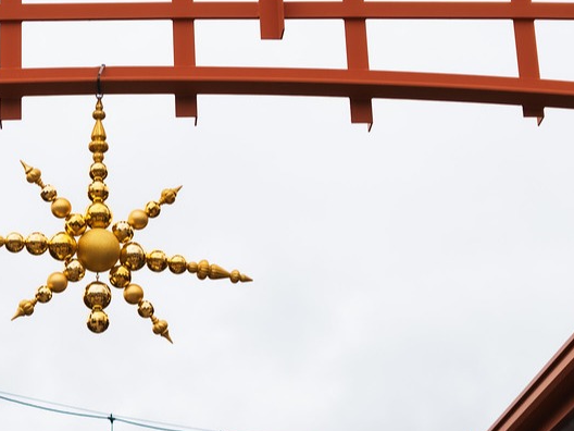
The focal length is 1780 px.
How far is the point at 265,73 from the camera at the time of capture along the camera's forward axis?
761cm

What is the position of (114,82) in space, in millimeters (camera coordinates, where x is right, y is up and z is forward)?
(-742, 572, 7624)

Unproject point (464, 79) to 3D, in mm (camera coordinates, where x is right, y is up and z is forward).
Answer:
(744, 572, 7655)

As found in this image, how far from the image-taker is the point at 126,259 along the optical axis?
7460 mm

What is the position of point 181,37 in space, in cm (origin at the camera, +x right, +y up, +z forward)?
(-47, 78, 778)

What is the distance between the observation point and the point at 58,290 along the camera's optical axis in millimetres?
7325

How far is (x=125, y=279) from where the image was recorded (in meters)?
7.47

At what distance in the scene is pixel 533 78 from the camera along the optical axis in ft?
25.4

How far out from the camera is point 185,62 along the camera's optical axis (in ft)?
25.3

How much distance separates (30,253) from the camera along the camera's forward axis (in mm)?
7344

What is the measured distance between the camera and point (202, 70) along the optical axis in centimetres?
761

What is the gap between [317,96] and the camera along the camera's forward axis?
778cm
